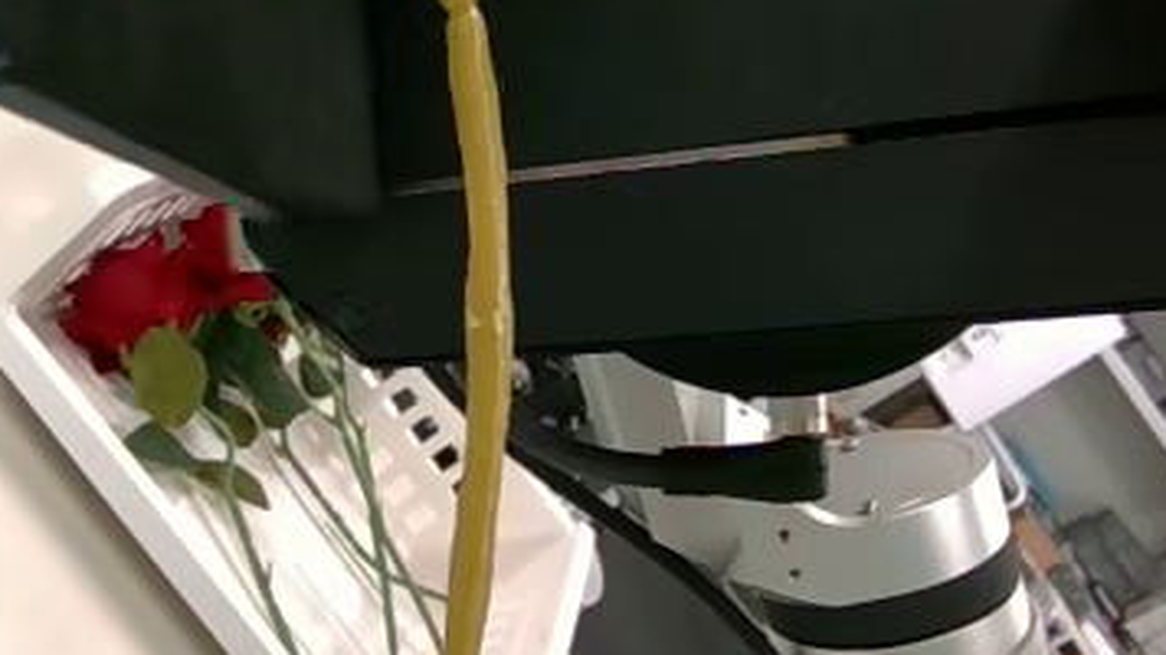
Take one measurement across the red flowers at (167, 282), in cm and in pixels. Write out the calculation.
True size ≈ 10.3 cm
Opposite edges: (64, 333), (232, 252)
Size in the image = √((232 − 64)² + (333 − 252)²) = 187 px
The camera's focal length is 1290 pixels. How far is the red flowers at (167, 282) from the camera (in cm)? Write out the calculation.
Depth = focal length × true size / size in the image = 1290 × 10.3 / 187 = 71.1 cm
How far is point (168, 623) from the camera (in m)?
0.663
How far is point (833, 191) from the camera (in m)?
0.128
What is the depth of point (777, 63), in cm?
12.8
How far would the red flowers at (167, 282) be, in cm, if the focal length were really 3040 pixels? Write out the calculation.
Depth = focal length × true size / size in the image = 3040 × 10.3 / 187 = 167.4 cm
